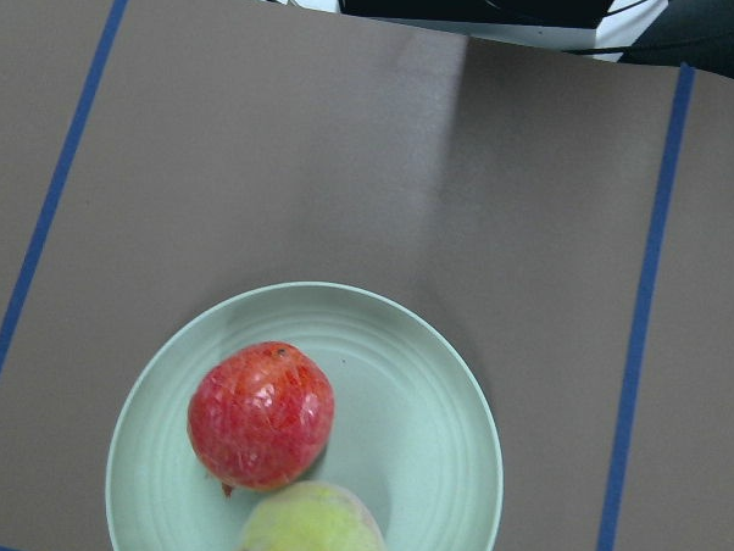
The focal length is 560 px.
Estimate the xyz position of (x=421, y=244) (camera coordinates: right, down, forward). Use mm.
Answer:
(35, -20, 366)

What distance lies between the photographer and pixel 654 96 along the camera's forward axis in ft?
1.25

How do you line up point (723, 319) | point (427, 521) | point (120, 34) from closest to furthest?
1. point (427, 521)
2. point (723, 319)
3. point (120, 34)

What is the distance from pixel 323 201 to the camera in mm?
372

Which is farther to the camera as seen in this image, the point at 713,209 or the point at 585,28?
the point at 585,28

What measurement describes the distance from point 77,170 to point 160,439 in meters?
0.19

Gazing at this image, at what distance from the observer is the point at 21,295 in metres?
0.37

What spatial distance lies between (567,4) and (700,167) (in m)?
0.15

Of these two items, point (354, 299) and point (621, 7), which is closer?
point (354, 299)

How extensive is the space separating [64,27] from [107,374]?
0.25 metres

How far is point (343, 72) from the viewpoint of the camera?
387 millimetres

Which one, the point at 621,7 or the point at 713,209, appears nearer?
the point at 713,209

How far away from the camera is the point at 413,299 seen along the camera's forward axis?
14.11 inches

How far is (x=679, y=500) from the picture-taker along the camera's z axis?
1.119ft

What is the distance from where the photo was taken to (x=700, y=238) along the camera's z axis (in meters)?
0.36

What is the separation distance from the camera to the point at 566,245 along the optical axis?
14.40 inches

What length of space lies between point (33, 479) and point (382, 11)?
1.291ft

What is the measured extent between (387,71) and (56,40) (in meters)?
0.23

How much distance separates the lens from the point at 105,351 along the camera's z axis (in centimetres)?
35.8

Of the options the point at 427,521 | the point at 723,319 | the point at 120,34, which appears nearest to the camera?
the point at 427,521

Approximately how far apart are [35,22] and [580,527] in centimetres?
49.5

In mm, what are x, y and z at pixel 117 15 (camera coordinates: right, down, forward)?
(-177, -185, 398)

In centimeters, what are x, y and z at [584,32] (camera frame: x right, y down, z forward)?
(15.9, -17.8, 40.9)
